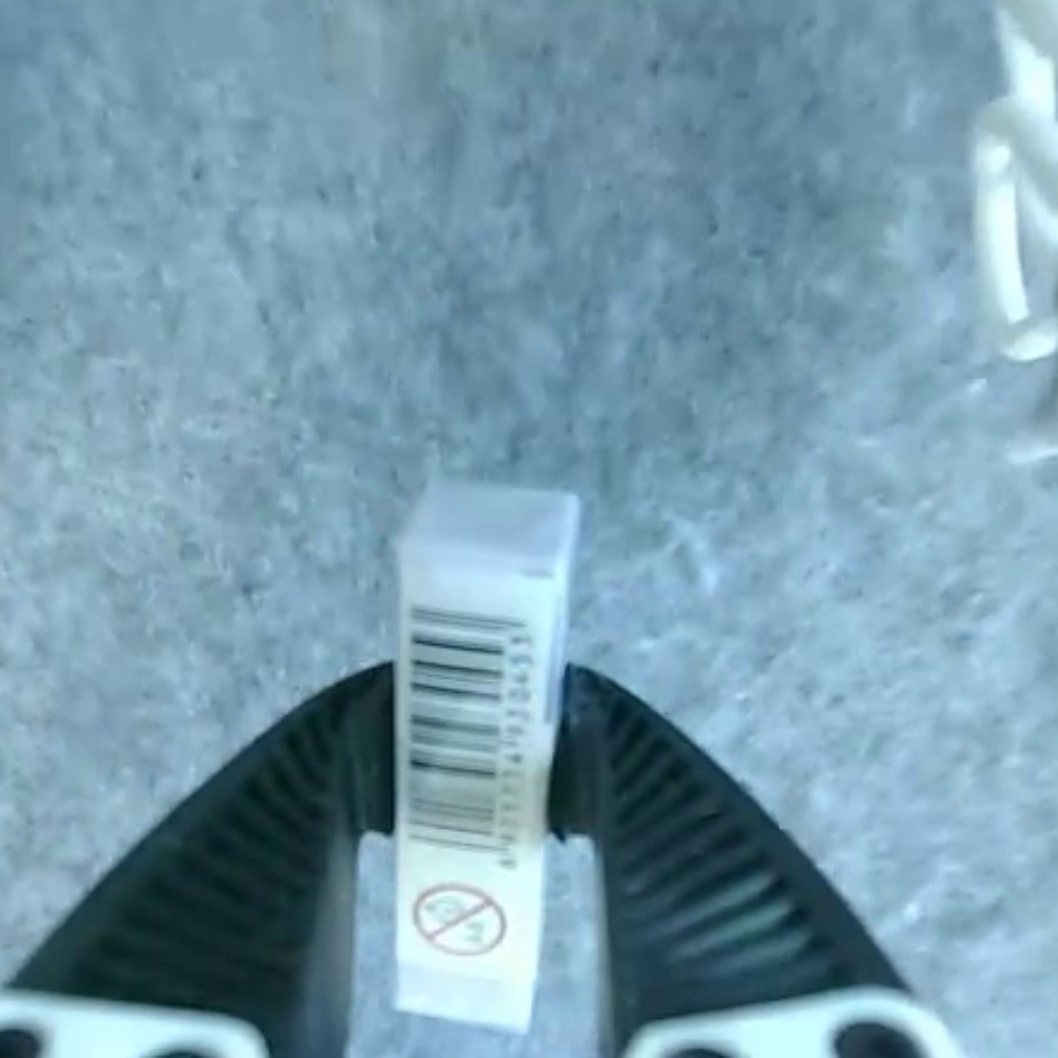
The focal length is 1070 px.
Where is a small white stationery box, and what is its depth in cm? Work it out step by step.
Pixel: (489, 630)
Edges: (395, 748), (552, 762)
Size in pixels = √((552 − 395)² + (762 − 748)²) = 158 px
Actual size ≈ 1.7 cm
Depth = focal length × actual size / size in pixels = 1070 × 1.7 / 158 = 11.5 cm
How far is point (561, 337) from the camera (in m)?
0.17
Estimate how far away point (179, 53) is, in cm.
16.3
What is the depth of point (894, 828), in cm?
18.7
